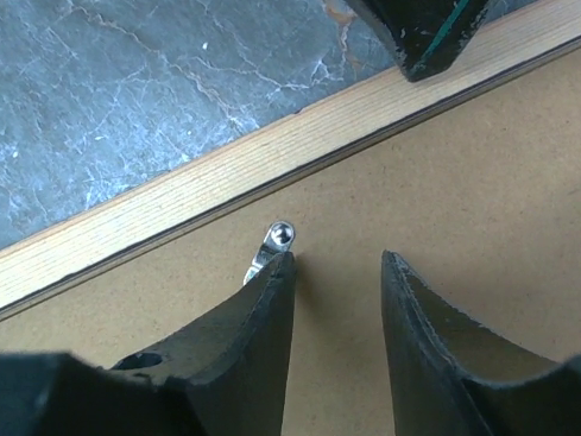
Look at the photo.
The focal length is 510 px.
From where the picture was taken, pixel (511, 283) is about 0.15m away.
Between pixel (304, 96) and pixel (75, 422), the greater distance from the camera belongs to pixel (304, 96).
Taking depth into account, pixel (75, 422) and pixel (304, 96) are 0.14m apart.
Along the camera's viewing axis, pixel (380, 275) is 0.15m out.
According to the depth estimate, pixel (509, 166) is 0.15m from the camera.
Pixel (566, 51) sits 0.15m from the camera.
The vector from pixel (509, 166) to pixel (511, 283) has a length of 0.04m.
